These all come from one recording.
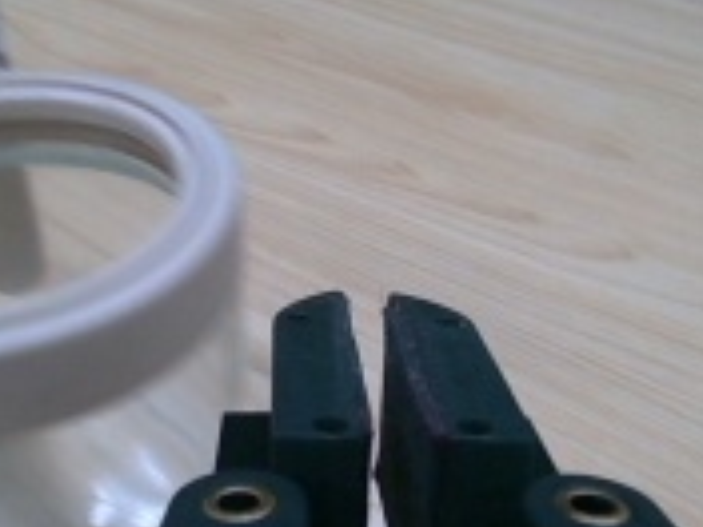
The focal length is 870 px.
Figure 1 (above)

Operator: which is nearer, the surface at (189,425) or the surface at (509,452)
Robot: The surface at (509,452) is closest.
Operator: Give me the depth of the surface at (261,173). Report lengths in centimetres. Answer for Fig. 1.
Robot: That's 31.1 centimeters.
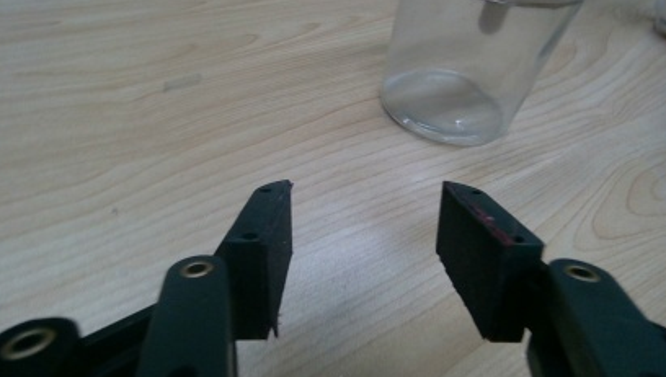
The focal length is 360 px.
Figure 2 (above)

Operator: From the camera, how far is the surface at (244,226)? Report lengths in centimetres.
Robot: I'd say 7.7 centimeters.
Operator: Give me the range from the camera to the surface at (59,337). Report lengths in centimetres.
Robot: Depth: 5.3 centimeters.
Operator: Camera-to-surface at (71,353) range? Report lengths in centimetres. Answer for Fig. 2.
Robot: It's 5.2 centimeters away.
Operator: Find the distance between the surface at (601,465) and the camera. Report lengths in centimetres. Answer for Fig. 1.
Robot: It's roughly 21.4 centimeters from the lens.
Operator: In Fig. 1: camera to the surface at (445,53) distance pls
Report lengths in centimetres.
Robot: Looks like 39.3 centimeters.
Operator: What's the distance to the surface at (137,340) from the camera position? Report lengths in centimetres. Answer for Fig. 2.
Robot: Around 6.3 centimeters.
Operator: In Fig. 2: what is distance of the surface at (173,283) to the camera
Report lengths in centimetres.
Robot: About 6.1 centimeters from the camera.
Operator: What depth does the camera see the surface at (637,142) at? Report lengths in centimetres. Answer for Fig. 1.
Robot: Close to 34.2 centimeters.
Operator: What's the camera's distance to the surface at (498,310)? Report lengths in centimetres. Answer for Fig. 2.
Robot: Depth: 7.9 centimeters.
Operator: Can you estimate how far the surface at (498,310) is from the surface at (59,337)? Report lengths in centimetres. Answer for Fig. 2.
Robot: They're about 8.3 centimeters apart.
